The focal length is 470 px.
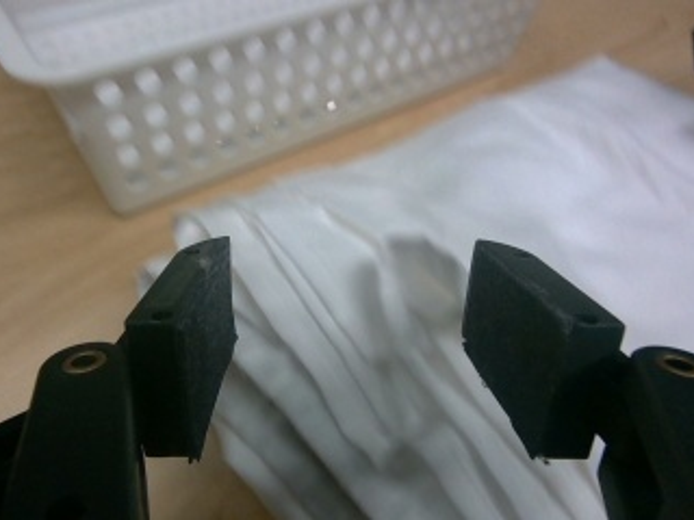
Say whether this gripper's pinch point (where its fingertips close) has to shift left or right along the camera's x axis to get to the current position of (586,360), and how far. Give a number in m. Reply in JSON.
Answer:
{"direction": "right", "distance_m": 0.036}

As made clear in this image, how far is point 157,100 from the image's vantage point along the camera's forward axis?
0.179 meters

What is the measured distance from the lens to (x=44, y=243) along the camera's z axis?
0.202 m

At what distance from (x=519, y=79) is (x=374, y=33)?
0.132 m

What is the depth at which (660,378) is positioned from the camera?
67 millimetres

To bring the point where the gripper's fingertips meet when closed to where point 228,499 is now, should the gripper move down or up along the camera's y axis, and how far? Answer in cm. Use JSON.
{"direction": "down", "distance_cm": 7.5}

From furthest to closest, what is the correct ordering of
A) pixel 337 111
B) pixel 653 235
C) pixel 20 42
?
pixel 337 111, pixel 653 235, pixel 20 42

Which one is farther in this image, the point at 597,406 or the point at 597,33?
the point at 597,33

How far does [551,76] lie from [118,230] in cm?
28.4

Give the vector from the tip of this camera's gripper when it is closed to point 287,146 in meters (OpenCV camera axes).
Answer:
(-0.032, -0.069, 0.138)

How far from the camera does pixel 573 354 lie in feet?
0.241

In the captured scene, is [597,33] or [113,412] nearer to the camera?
[113,412]

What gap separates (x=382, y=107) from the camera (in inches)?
10.86

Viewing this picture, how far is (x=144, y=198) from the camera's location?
215mm

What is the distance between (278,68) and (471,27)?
12.4cm

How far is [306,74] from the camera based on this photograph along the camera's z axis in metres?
0.222

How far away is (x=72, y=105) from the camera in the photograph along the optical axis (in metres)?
0.158

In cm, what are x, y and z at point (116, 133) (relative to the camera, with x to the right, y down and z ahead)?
(-9.1, -5.0, 17.8)

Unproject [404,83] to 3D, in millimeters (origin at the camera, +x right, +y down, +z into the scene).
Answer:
(32, -101, 271)

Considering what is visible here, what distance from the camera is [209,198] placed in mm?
230

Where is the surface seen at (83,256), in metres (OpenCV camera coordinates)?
(-0.118, -0.001, 0.201)

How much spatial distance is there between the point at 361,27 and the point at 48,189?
169mm

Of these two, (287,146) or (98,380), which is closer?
(98,380)

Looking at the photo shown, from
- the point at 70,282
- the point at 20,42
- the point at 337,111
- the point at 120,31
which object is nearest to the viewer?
the point at 20,42

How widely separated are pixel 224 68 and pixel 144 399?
0.514 feet

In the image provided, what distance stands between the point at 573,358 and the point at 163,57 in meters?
0.164

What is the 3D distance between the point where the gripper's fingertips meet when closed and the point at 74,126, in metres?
0.128
